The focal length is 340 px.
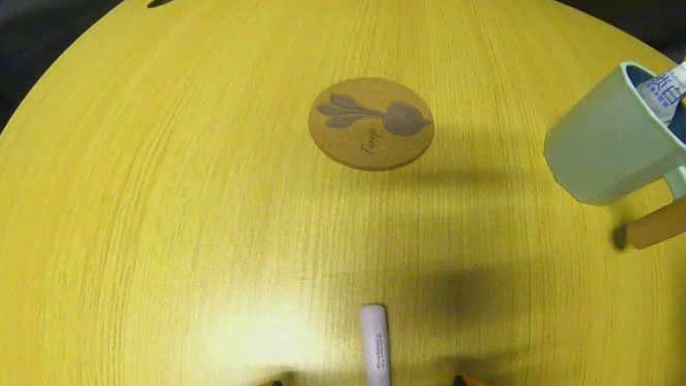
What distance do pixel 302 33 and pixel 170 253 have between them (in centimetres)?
20.9

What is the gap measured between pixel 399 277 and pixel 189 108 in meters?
0.180

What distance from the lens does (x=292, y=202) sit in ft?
0.567

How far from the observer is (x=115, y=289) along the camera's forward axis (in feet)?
0.476

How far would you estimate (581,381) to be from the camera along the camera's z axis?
0.129m

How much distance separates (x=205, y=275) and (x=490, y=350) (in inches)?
6.15

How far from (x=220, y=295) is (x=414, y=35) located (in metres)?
0.262

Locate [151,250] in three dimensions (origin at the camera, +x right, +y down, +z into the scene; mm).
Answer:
(-106, 30, 156)

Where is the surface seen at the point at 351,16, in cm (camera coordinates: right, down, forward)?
(0.3, -18.1, 25.6)

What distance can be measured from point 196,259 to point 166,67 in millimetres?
182

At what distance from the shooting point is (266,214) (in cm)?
16.9

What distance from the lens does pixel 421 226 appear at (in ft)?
0.559

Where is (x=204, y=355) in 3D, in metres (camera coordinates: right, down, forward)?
(-0.072, 0.087, 0.134)

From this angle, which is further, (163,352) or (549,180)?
(549,180)

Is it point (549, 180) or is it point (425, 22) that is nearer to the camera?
point (549, 180)

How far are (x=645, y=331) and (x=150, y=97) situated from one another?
0.413m

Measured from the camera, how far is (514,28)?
0.280 m

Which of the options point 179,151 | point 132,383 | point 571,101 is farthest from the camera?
point 571,101

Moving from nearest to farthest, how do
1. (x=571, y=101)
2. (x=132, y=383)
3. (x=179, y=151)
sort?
(x=132, y=383)
(x=179, y=151)
(x=571, y=101)

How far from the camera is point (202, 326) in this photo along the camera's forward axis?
14.1 centimetres

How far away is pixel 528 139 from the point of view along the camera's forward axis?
0.205 metres

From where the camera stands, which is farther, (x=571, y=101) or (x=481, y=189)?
(x=571, y=101)

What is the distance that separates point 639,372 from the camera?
0.127 metres
